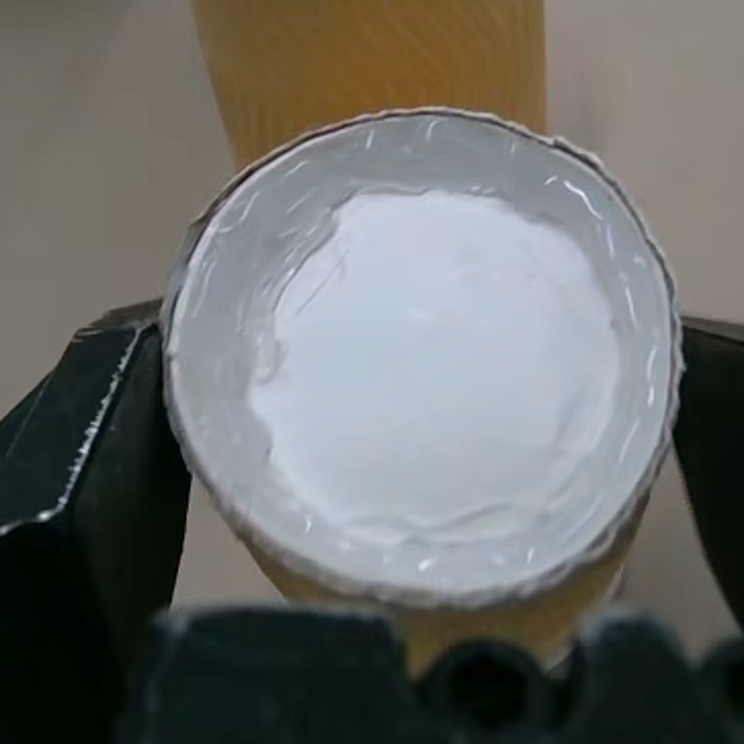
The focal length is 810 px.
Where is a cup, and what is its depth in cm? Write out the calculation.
Location: (421, 316)
Endpoints: (171, 284), (657, 470)
Apparent size = sqrt((657 - 171)^2 + (470 - 284)^2) = 520 px
Physical size ≈ 4.7 cm
Depth = focal length * physical size / apparent size = 810 * 4.7 / 520 = 7.3 cm
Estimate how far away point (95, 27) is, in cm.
21.9
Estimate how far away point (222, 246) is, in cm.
7.9
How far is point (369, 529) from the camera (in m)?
0.07
